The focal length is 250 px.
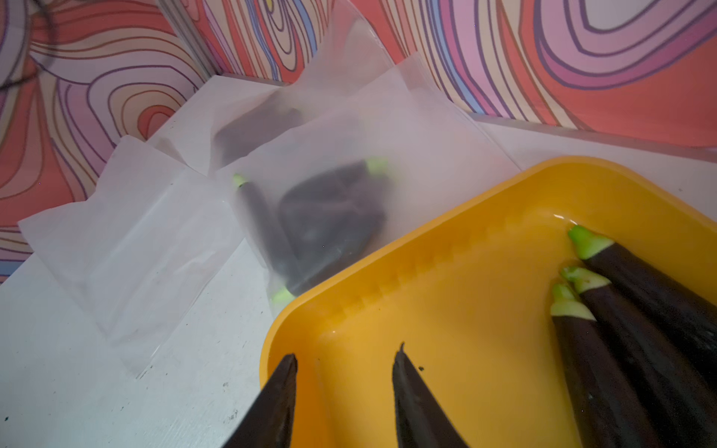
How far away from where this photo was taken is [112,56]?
504mm

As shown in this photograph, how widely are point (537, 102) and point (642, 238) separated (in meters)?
0.220

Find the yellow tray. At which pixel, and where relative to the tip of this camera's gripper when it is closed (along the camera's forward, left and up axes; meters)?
(427,272), offset (0.179, -0.089, 0.000)

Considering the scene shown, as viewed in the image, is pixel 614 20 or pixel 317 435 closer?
pixel 317 435

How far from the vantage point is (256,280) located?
32.2 cm

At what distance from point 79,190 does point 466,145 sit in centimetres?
74.9

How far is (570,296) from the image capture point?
23.0cm

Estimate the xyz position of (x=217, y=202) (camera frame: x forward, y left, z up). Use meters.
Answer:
(0.404, 0.206, 0.031)

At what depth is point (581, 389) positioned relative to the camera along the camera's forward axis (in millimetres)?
189

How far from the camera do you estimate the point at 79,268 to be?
405 mm

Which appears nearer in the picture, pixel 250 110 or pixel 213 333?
pixel 213 333

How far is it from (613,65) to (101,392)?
0.695 metres

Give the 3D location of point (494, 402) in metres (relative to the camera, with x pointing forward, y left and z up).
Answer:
(0.215, -0.128, -0.143)

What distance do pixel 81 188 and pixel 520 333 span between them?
79.2cm

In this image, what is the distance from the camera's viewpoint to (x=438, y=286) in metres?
0.271

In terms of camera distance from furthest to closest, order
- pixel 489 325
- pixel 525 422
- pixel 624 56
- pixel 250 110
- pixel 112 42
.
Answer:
1. pixel 112 42
2. pixel 250 110
3. pixel 624 56
4. pixel 489 325
5. pixel 525 422

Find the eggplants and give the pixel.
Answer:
(330,216)

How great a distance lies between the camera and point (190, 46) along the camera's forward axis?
1.982 ft

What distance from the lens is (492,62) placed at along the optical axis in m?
0.345
